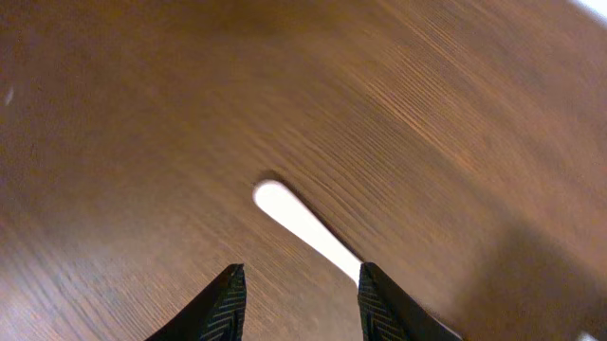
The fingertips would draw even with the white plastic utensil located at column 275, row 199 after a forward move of 0.12 m.
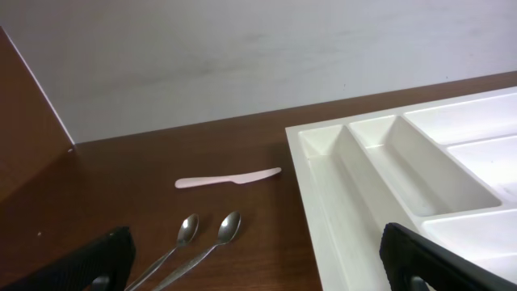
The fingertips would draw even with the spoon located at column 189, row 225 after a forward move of 0.18 m.
